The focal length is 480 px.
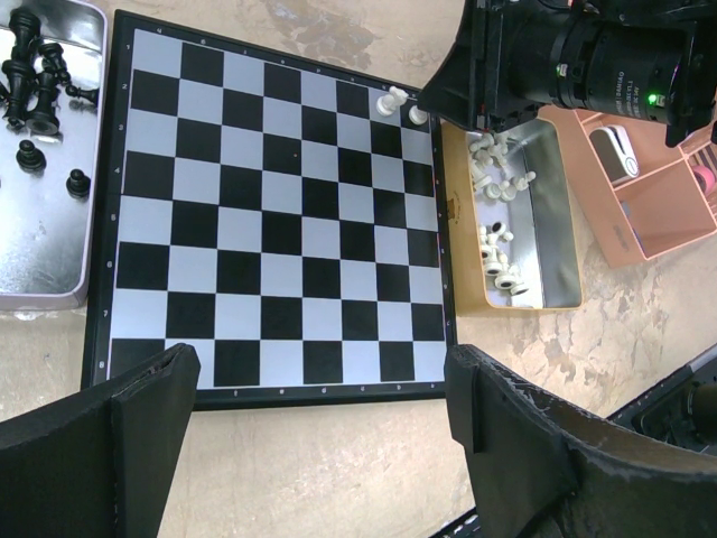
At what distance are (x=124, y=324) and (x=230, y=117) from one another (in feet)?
0.556

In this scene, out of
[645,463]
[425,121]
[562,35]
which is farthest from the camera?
[425,121]

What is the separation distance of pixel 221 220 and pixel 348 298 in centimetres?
11.2

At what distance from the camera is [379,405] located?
0.384m

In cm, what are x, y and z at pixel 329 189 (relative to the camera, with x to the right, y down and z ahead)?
(-2.3, -6.3, 38.7)

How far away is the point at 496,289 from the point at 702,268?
0.365 meters

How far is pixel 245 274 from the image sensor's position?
0.342 m

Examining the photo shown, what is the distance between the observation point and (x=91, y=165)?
32.5 centimetres

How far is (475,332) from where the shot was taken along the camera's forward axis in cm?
44.1

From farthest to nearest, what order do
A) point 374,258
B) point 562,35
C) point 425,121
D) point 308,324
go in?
point 425,121 > point 374,258 > point 308,324 > point 562,35

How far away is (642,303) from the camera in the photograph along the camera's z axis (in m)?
0.558

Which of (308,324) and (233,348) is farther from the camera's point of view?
(308,324)

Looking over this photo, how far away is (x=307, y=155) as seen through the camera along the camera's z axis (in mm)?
385

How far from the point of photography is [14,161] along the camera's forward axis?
30.5 cm

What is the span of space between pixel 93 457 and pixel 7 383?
25.5cm

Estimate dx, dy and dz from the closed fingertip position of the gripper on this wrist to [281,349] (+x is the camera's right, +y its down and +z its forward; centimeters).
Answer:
(-4.5, 3.1, 19.4)

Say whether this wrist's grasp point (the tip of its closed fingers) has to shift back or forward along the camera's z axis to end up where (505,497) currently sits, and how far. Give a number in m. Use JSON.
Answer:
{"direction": "back", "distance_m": 0.047}

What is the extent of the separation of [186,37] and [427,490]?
1.312 ft

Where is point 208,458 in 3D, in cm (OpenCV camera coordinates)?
(-10.1, 12.8, 32.0)

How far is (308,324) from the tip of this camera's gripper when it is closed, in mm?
209

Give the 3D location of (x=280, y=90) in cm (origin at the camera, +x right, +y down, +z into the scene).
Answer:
(-6.3, -14.3, 38.7)

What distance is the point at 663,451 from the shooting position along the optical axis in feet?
0.233

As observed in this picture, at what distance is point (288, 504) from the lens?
337 millimetres

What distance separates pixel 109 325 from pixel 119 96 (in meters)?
0.158

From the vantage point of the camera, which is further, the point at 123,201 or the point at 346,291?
the point at 346,291

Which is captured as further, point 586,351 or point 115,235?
point 586,351

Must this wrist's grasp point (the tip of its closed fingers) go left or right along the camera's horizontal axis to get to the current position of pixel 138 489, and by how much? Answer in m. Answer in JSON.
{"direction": "left", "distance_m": 0.038}
